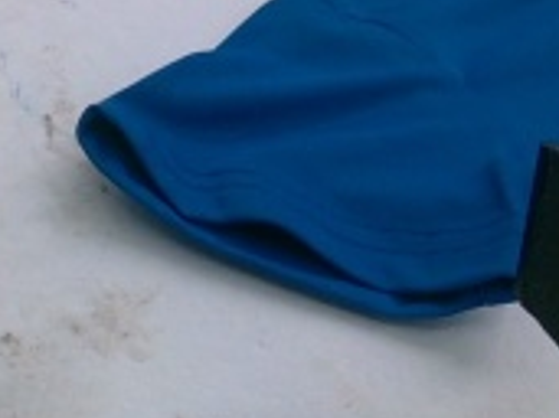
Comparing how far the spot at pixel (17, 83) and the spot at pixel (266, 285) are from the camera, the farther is the spot at pixel (17, 83).
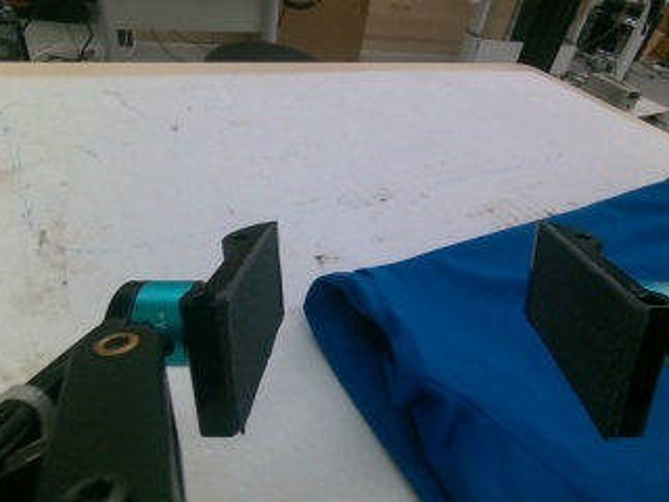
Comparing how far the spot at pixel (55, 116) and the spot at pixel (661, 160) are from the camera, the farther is the spot at pixel (661, 160).
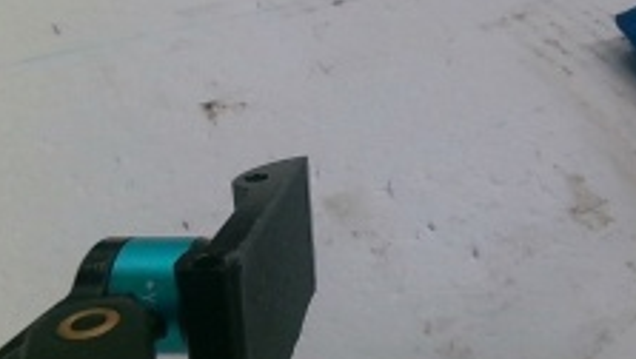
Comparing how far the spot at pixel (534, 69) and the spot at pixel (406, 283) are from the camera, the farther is the spot at pixel (534, 69).
